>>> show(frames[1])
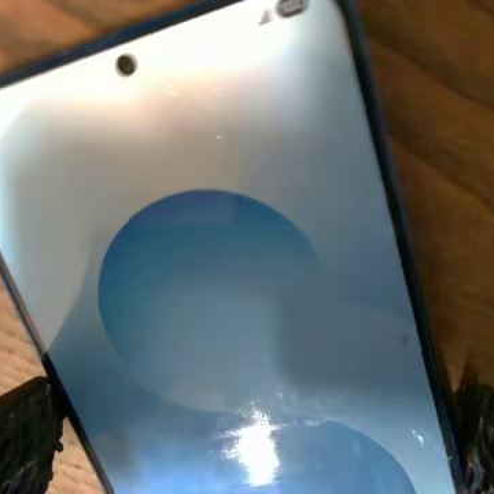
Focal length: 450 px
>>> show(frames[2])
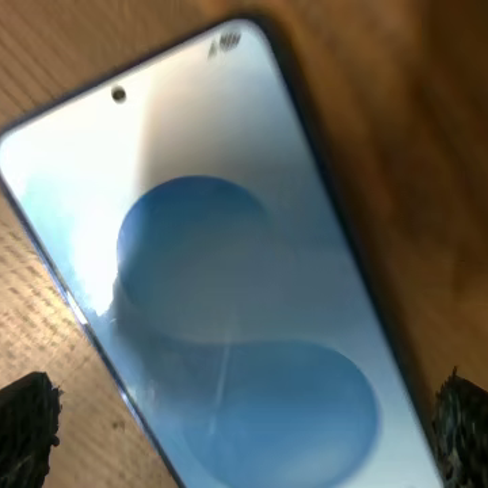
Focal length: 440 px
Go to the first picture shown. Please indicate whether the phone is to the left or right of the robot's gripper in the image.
left
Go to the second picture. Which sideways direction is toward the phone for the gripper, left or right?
left
